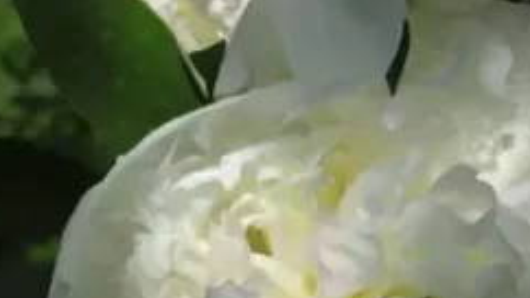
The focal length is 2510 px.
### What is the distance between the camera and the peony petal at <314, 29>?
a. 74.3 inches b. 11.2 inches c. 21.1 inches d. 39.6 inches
c

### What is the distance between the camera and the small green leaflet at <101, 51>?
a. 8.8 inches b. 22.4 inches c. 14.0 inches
b

